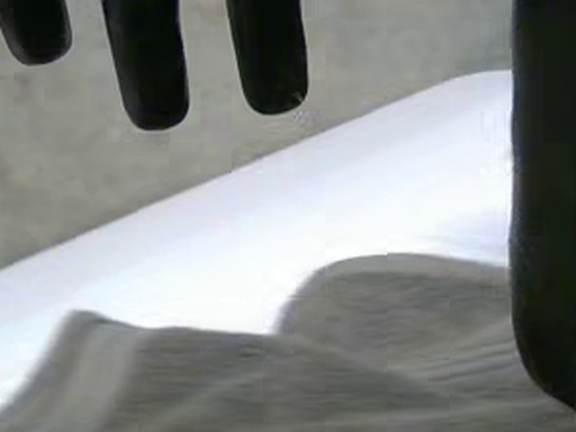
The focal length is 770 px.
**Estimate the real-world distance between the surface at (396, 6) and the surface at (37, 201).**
49.0 cm.

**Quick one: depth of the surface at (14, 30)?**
18.8 cm.

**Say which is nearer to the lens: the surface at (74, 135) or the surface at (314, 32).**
The surface at (74, 135).

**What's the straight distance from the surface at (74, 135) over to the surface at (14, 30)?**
55.3 cm.

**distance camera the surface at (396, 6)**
93.9 cm.

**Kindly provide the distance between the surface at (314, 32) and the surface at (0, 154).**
37.5 cm.

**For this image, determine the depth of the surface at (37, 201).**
70.9 cm.

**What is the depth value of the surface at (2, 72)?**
68.2 cm.

